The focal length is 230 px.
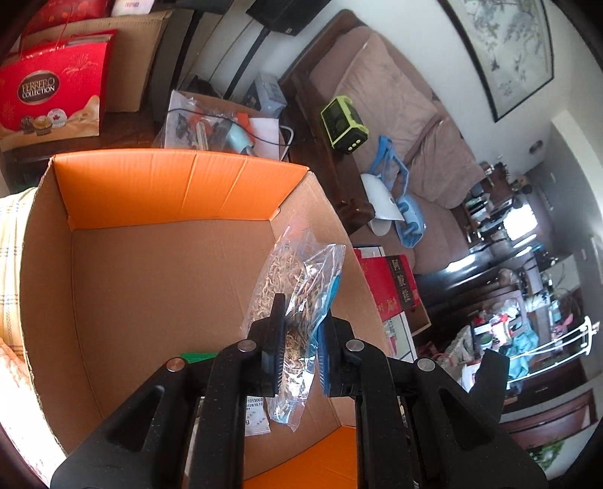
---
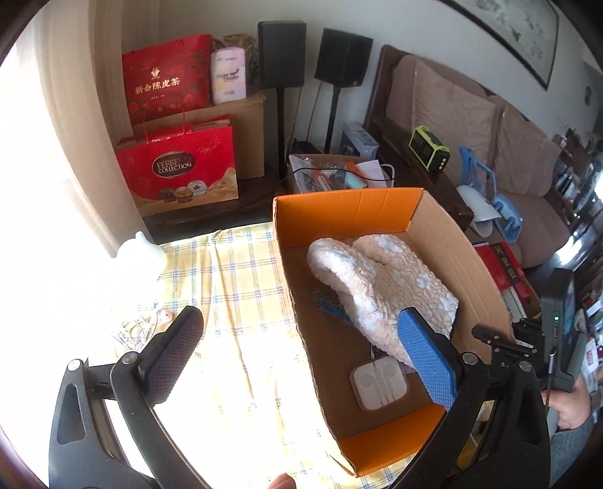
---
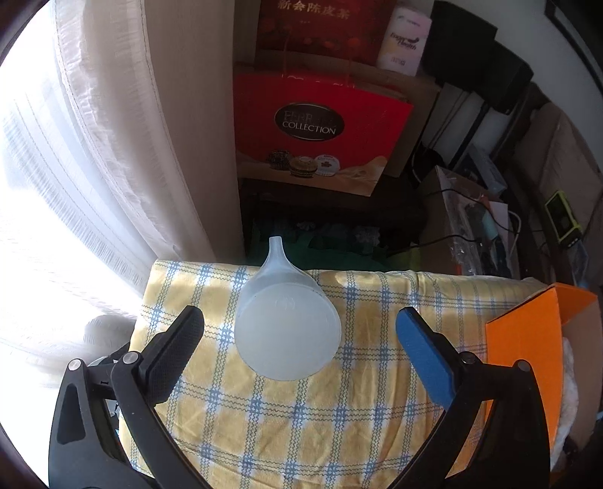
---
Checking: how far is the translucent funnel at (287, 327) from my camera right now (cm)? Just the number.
10.6
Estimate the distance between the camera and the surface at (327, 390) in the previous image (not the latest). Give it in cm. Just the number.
22.3
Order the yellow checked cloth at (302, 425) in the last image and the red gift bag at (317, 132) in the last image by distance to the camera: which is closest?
yellow checked cloth
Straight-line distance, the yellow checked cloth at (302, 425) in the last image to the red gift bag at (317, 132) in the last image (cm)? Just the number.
40.5
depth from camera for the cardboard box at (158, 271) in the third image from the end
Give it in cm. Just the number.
18.7
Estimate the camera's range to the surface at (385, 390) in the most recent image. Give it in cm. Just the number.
13.8
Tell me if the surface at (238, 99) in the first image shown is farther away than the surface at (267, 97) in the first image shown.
yes
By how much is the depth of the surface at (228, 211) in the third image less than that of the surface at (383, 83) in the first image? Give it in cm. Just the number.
32.1
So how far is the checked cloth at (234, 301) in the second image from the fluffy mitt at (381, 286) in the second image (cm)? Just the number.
18.4
